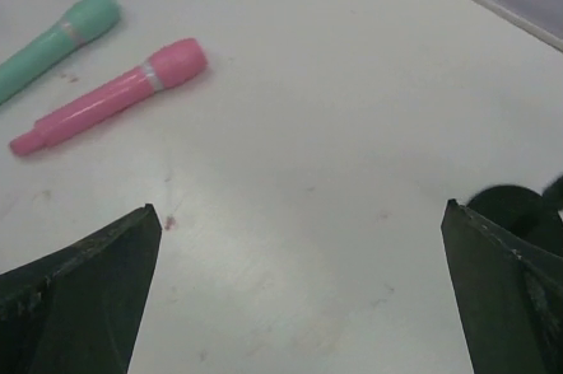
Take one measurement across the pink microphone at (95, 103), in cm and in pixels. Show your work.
Real size: about 23.2 cm
Edge pixels: (11, 146), (201, 51)
Size in pixels = sqrt((201 - 11)^2 + (146 - 51)^2) = 212 px
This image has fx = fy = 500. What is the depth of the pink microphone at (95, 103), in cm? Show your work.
Distance = focal length * real size / size in pixels = 500 * 23.2 / 212 = 54.7 cm
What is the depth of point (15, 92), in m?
0.586
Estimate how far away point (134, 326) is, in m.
0.128
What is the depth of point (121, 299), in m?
0.120
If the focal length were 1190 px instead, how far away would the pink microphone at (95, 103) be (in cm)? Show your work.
Distance = focal length * real size / size in pixels = 1190 * 23.2 / 212 = 130.2 cm
